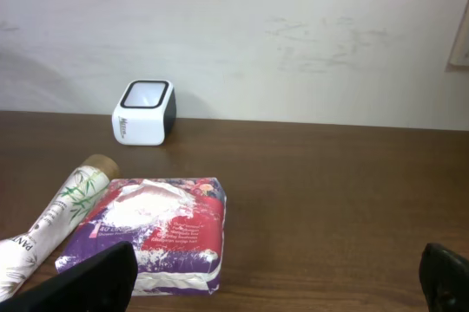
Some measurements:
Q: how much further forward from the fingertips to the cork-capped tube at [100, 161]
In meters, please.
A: 0.261 meters
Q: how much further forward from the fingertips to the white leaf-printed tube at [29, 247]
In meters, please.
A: 0.128 meters
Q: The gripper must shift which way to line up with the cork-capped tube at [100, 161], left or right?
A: left
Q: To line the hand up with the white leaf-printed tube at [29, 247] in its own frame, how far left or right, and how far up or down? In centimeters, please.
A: 23.0 centimeters left and 11.6 centimeters down
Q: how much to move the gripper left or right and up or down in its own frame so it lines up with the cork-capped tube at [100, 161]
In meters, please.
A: 0.233 meters left and 0.091 meters down
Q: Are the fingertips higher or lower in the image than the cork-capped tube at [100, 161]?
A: lower
